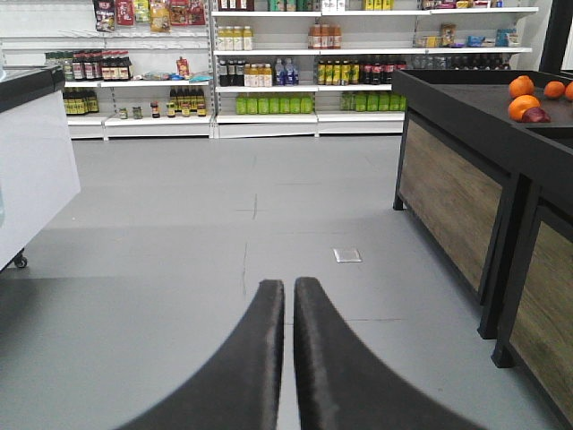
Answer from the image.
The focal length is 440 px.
What distance is the spot at pixel x=102, y=288 from the camera at? Reply in plain English.
Approximately 1.80 meters.
I'd like the distance from the camera to the spot at pixel x=464, y=226. Reply in plain English.
Around 1.62 meters.
what is distance of the spot at pixel x=103, y=209 to the camera
Reply in plain English.
It's about 2.53 meters away.
how far is it the spot at pixel x=178, y=286 to the spot at pixel x=464, y=226
Reply in plain English.
It's about 1.13 meters.
Please estimate how far the spot at pixel x=369, y=203 lies from the spot at pixel x=208, y=179. Reply in plain English.
It comes to 1.09 meters.
Find the distance between the spot at pixel x=178, y=286 and the camera. Reply in plain English.
Maybe 1.81 meters.
